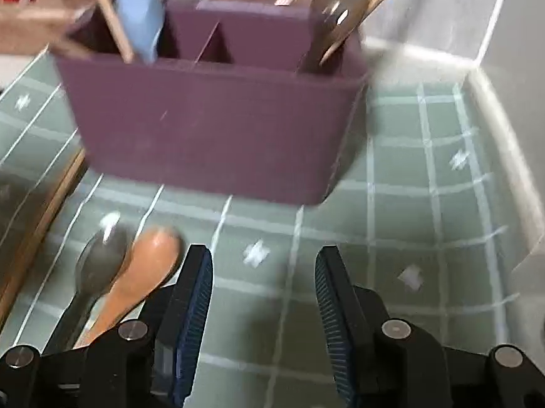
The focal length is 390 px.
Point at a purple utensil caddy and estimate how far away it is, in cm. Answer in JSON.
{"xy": [225, 114], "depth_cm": 21.3}
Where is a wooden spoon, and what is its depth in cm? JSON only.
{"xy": [152, 258], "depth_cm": 21.7}
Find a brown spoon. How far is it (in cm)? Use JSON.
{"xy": [340, 2], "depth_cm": 21.9}
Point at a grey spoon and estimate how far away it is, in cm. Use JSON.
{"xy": [100, 261], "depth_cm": 21.8}
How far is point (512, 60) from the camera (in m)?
0.261
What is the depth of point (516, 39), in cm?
25.6
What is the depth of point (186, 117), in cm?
21.8
